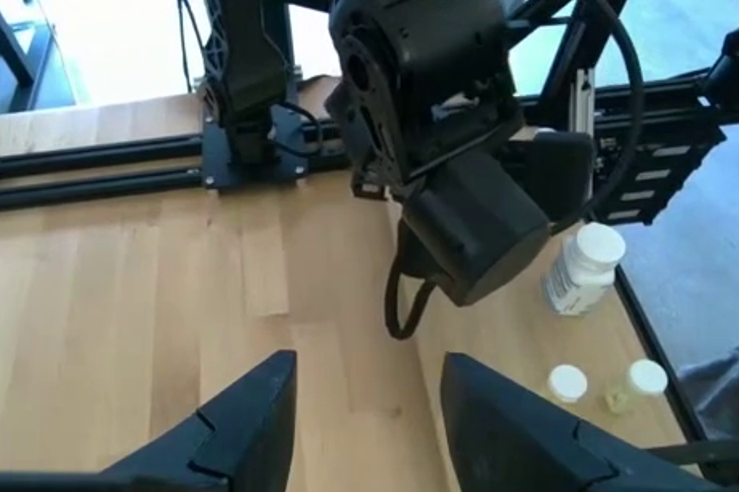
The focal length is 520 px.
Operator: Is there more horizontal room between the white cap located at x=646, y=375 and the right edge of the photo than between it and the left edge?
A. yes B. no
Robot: B
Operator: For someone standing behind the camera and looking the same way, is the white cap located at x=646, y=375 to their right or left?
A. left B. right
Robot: B
